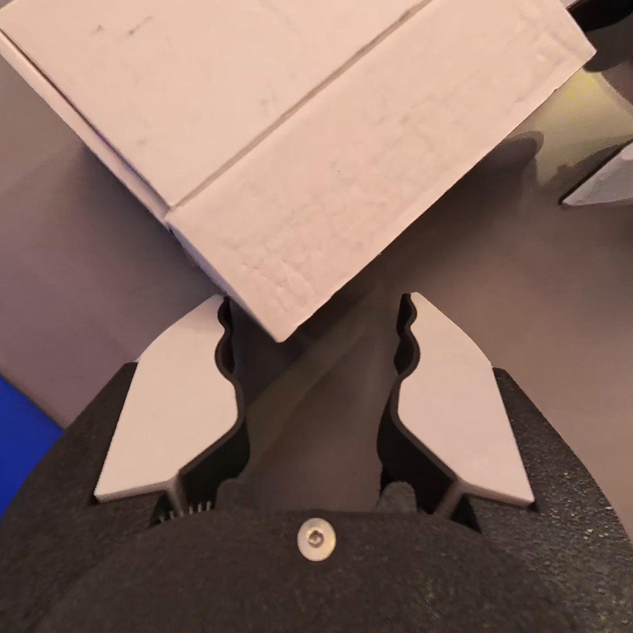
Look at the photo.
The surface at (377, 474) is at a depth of 14.4 centimeters.
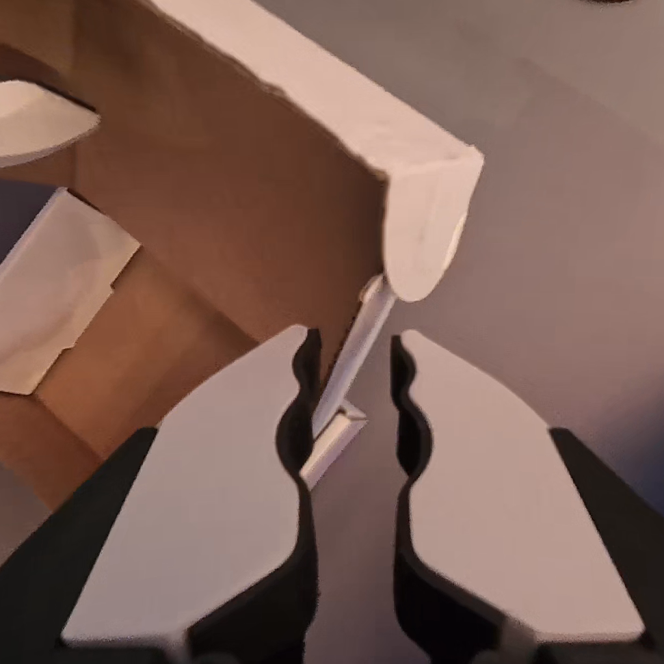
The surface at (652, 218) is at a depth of 23.6 centimeters.
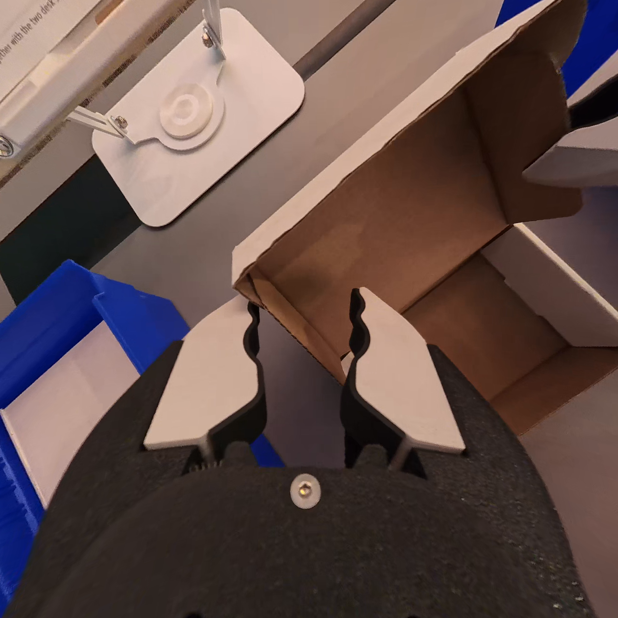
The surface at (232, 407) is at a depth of 6.9 centimeters.
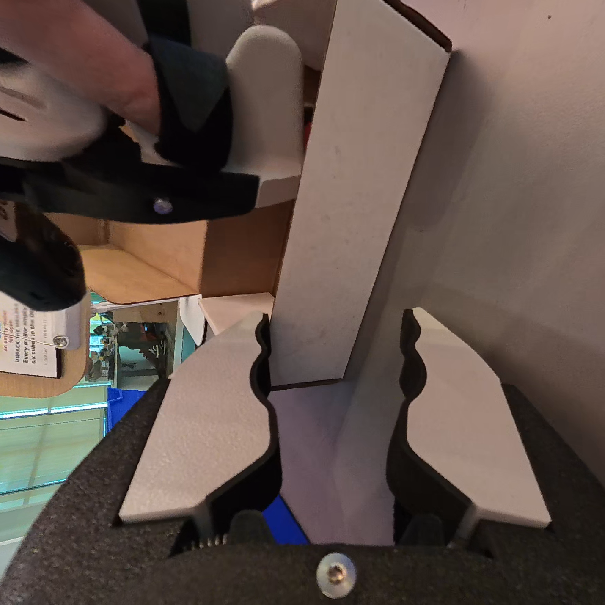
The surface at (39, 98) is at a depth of 12.7 centimeters.
